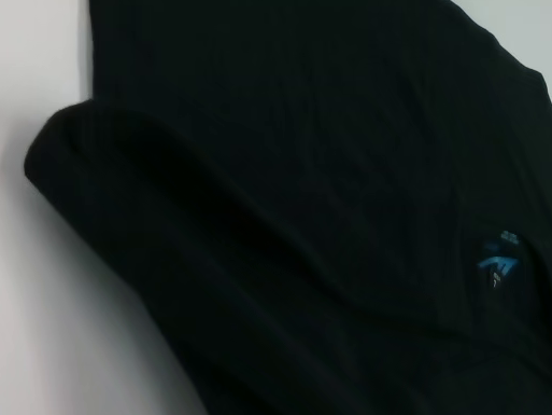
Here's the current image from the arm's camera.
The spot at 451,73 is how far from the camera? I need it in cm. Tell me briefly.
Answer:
About 48.4 centimeters.
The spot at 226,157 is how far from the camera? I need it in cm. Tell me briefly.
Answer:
About 25.8 centimeters.
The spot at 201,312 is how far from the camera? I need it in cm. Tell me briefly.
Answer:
About 20.0 centimeters.
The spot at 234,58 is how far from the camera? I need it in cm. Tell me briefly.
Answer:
About 29.6 centimeters.
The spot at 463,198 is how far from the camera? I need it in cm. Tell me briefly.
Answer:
About 39.2 centimeters.
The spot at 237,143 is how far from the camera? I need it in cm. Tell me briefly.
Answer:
About 26.9 centimeters.
